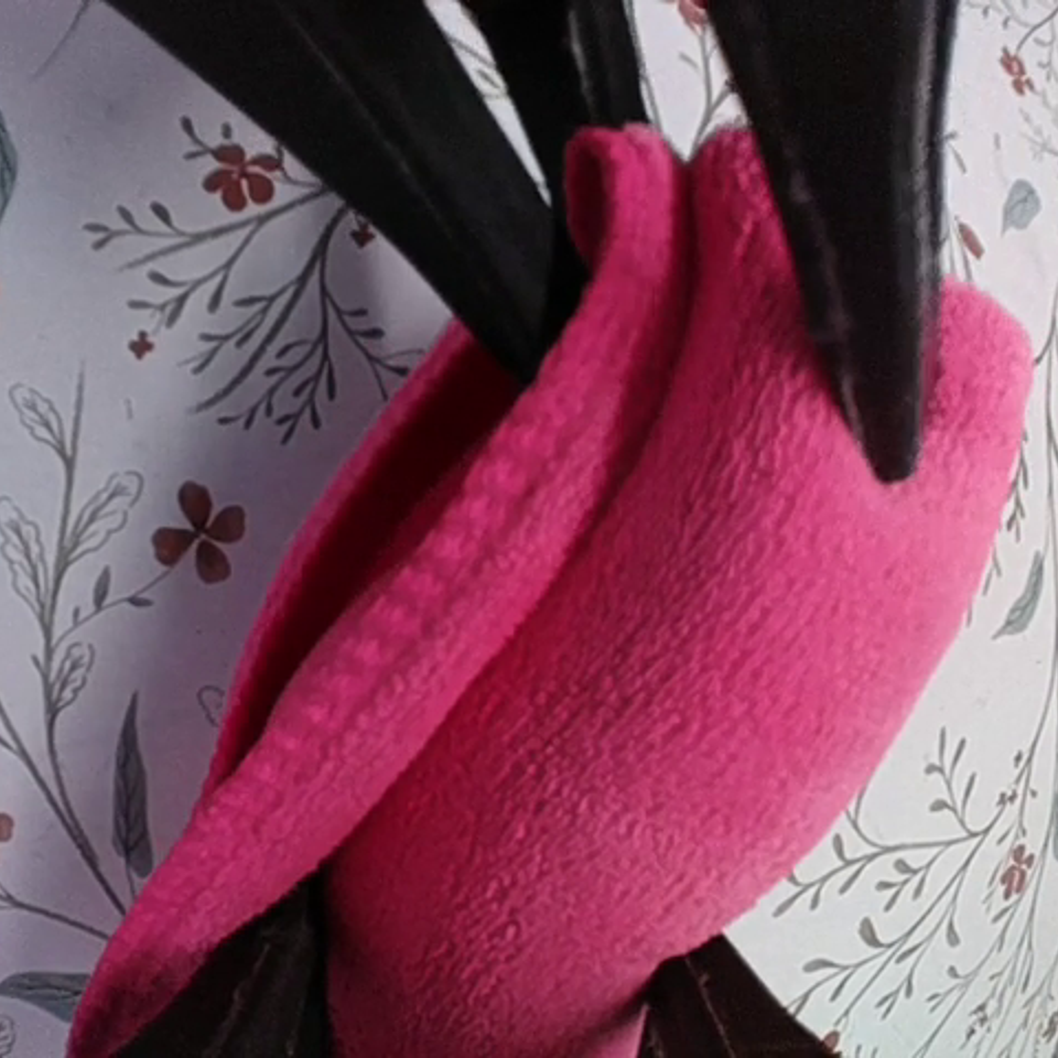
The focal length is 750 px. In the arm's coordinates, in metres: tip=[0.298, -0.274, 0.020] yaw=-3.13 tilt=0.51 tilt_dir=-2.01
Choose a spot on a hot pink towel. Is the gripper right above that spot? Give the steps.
Hot pink towel: at (594, 640)
Where the gripper would land: (474, 898)
Offset right in the picture ≈ 0.002 m
Offset up in the picture ≈ 0.041 m
Picture right, in the arm's axes = (cos(yaw), sin(yaw)) = (cos(-3.13), sin(-3.13)) = (-1.000, -0.012)
Picture up, in the arm's axes = (-sin(yaw), cos(yaw)) = (0.012, -1.000)
Move = offset right × picture right + offset up × picture up = 0.002 × (-1.000, -0.012) + 0.041 × (0.012, -1.000) = (-0.002, -0.041) m
Goal = tip + move = (0.298, -0.274) + (-0.002, -0.041) = (0.296, -0.315) m
Distance to move = √((-0.002)² + (-0.041)²) = 0.041 m
Lined up (within 0.02 m)? 0.041 ≥ 0.02, so no
